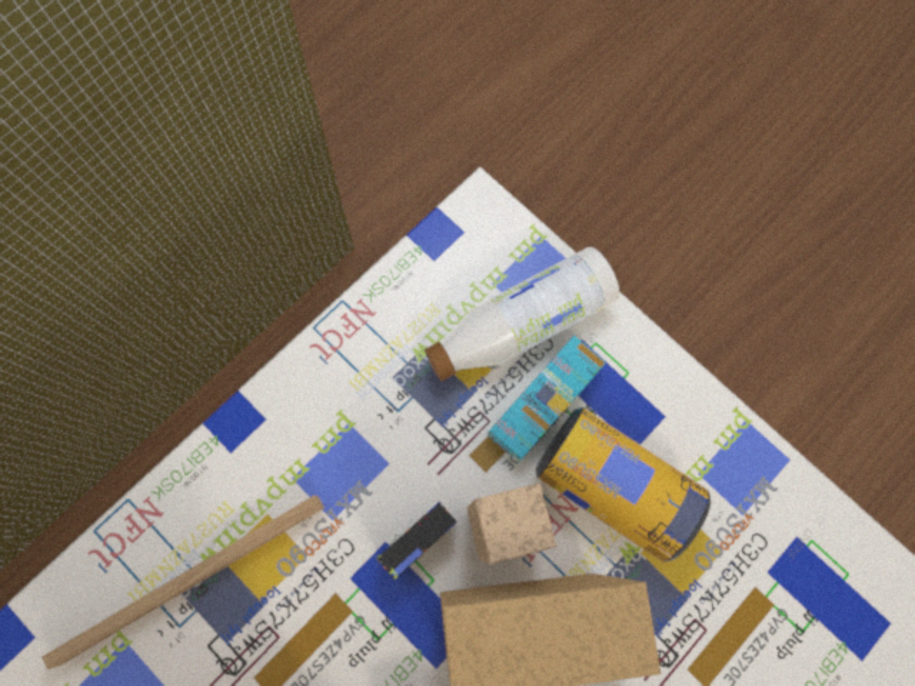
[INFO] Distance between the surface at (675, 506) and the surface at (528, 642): 173 mm
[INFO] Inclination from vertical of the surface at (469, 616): 90°
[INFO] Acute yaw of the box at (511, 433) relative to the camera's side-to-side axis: 48°
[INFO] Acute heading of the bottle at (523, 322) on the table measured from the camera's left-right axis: 29°
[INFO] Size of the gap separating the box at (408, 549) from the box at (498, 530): 11 mm
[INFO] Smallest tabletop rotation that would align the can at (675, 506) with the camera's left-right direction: 34°
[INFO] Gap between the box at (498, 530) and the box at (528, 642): 20 mm
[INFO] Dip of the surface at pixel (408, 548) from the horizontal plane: 0°
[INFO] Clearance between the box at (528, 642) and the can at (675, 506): 34 mm
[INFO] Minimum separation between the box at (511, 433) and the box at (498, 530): 26 mm
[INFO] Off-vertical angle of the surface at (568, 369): 90°
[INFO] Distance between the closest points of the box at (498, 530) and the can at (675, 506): 15 mm
